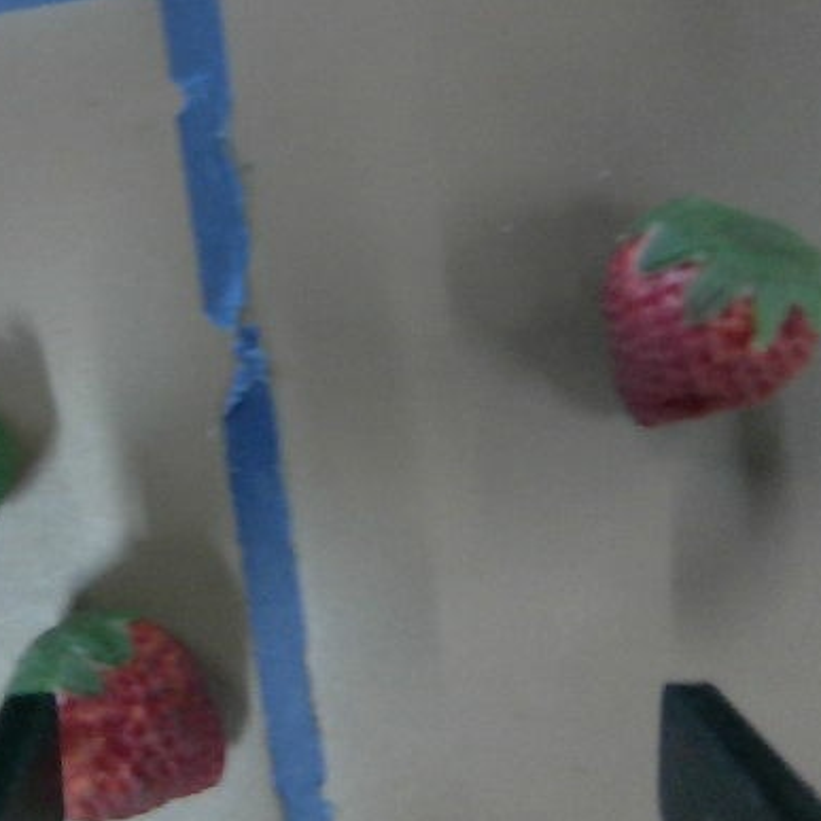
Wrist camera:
Which horizontal and vertical shift centers the end effector on the strawberry near (722, 300)? Round it.
Answer:
right: 5 cm; up: 7 cm
